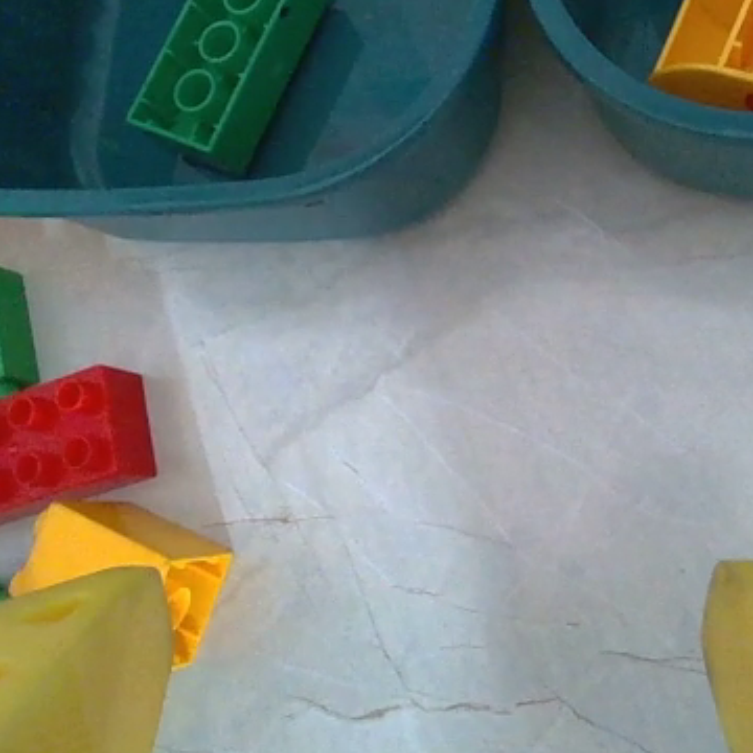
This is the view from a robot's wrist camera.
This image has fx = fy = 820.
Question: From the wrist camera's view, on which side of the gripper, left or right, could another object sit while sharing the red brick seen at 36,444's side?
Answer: Left

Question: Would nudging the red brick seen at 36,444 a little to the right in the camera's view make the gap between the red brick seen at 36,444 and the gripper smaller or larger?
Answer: Smaller

